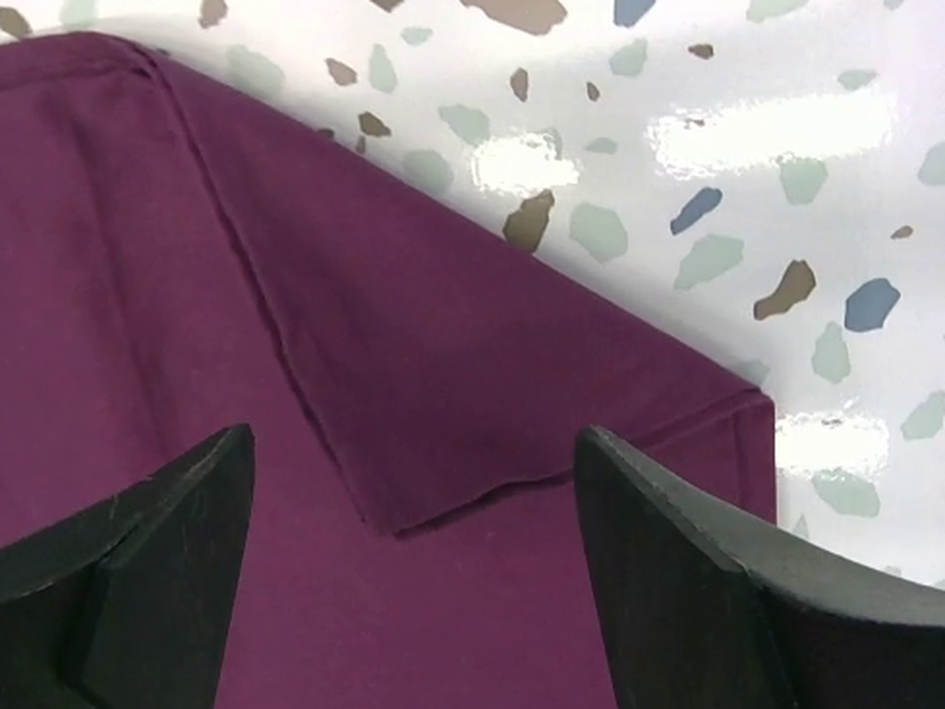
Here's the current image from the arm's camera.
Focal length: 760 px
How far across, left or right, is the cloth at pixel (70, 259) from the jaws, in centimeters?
left 11.1 cm
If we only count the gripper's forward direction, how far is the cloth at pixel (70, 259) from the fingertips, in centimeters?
9.6 cm
